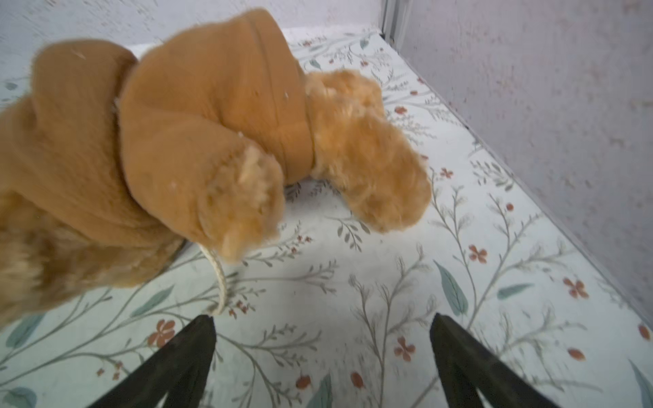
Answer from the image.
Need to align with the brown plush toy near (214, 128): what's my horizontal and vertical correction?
Go 4.8 cm to the left and 7.0 cm up.
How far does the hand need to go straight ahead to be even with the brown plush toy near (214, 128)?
Roughly 3.8 cm.
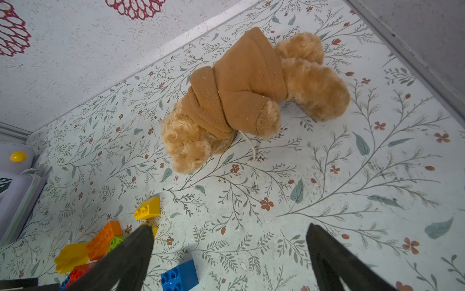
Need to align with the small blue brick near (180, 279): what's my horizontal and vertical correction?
Go 7.1 cm to the left and 16.9 cm down.
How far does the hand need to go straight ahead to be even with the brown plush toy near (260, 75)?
Roughly 16.4 cm.
